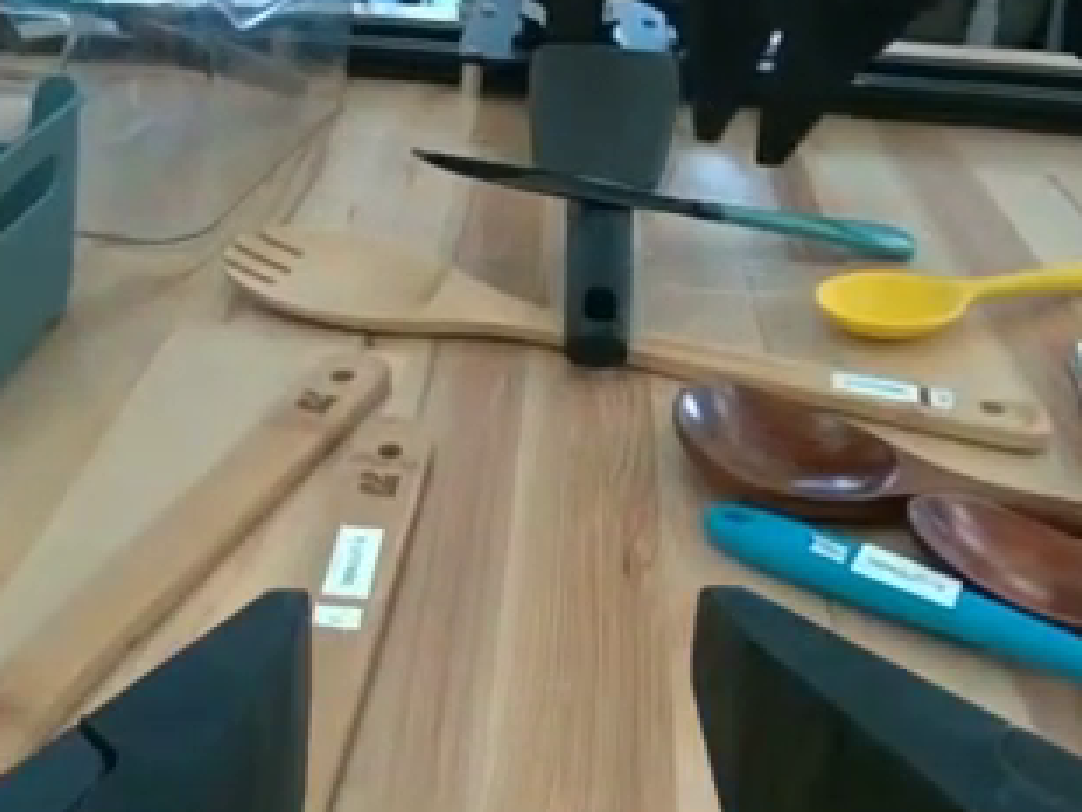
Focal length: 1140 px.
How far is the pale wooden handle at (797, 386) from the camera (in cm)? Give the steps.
Real size ~ 14.1 cm
Edge pixels: (633, 358), (1050, 430)
Size in pixels = sqrt((1050 - 633)**2 + (430 - 358)**2) = 423 px
Depth = focal length * real size / size in pixels = 1140 * 14.1 / 423 = 38.0 cm
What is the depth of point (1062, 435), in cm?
38.5
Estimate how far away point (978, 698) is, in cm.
28.4
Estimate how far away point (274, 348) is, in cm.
42.0
